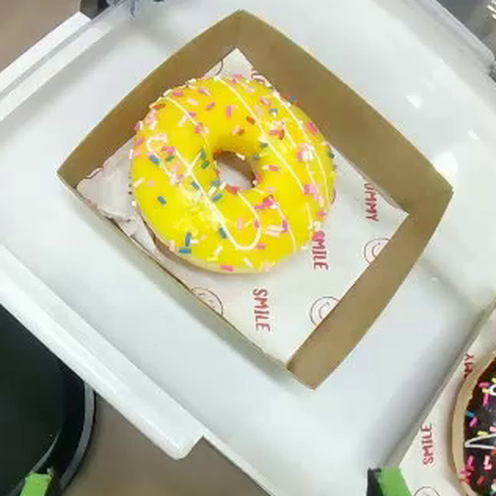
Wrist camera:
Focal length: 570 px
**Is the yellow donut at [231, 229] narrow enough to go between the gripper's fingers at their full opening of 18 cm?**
Yes.

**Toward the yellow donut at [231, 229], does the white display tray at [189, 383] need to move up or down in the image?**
up

